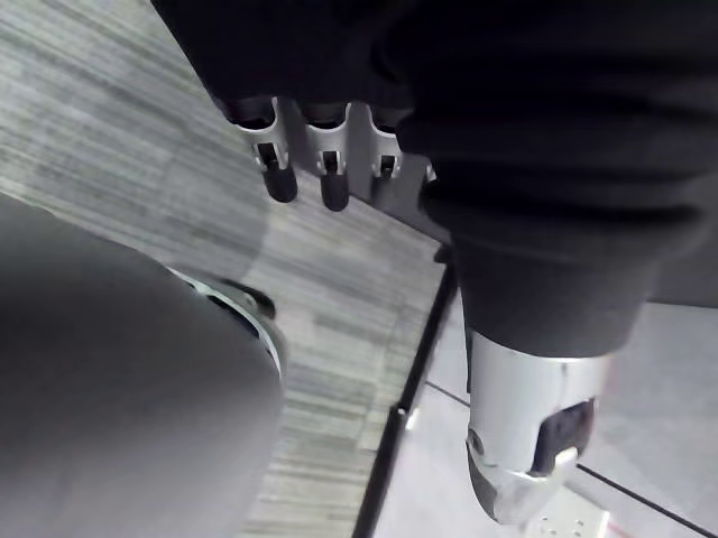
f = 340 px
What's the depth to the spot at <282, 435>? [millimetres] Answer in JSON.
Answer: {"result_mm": 608}
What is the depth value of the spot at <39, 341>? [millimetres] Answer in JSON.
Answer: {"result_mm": 98}
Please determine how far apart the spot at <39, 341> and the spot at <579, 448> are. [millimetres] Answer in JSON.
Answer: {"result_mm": 150}
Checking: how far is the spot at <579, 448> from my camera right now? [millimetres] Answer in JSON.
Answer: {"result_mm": 84}
